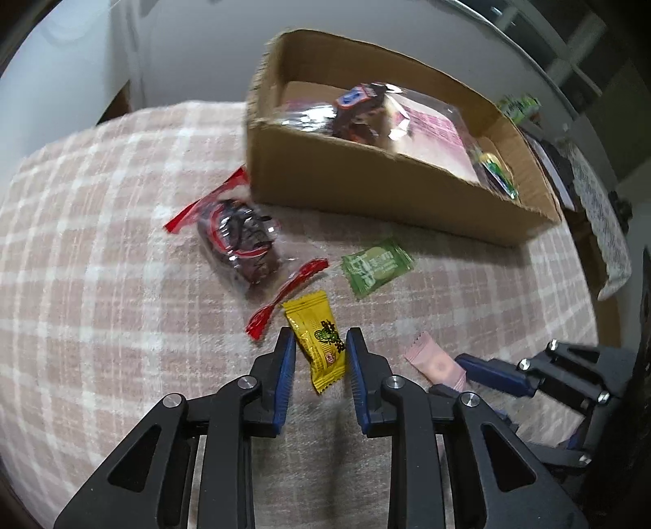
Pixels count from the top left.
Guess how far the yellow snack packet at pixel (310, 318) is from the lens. approx. 12.7 centimetres
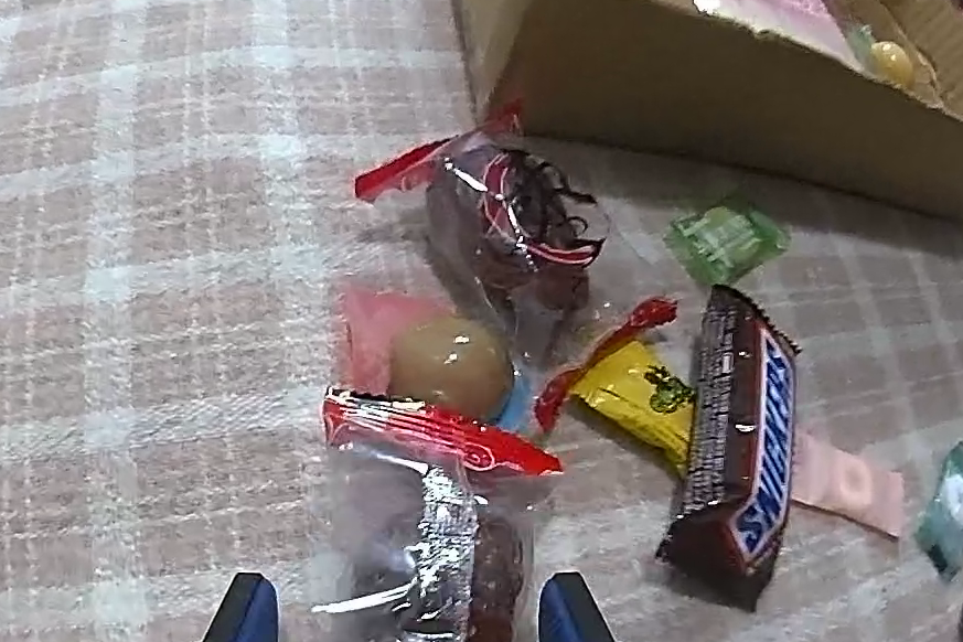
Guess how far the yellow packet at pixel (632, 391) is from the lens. approx. 16.3 centimetres
